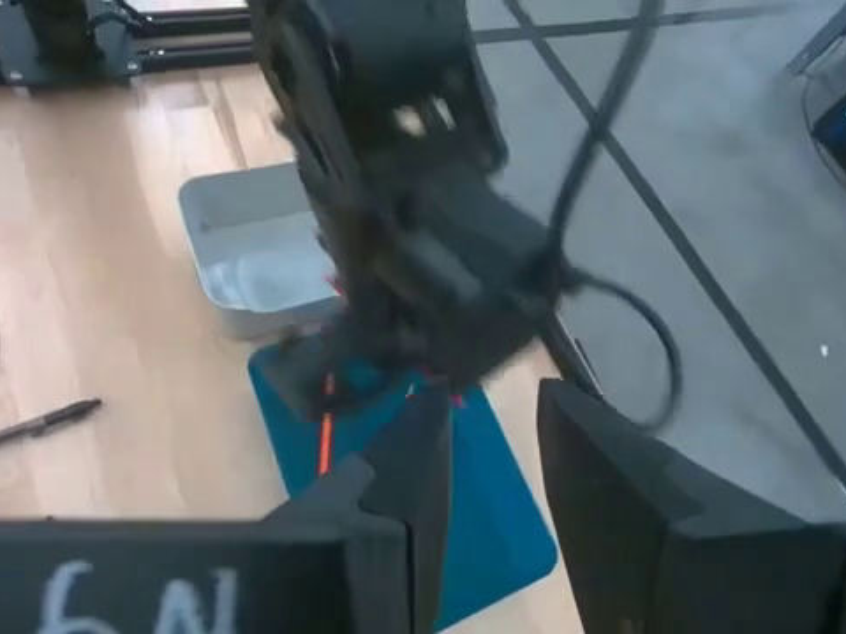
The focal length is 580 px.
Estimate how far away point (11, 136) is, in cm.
56.9
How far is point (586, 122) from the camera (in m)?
2.144
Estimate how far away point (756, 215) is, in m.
2.175
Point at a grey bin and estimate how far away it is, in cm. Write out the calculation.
Position in the image: (265, 266)
Edge pixels: (238, 172), (281, 328)
Apparent size = √((281 - 238)² + (328 - 172)²) = 162 px
True size ≈ 15.3 cm
Distance from the camera = focal length × true size / apparent size = 580 × 15.3 / 162 = 54.8 cm
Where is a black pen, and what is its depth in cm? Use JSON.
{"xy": [53, 421], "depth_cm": 46.0}
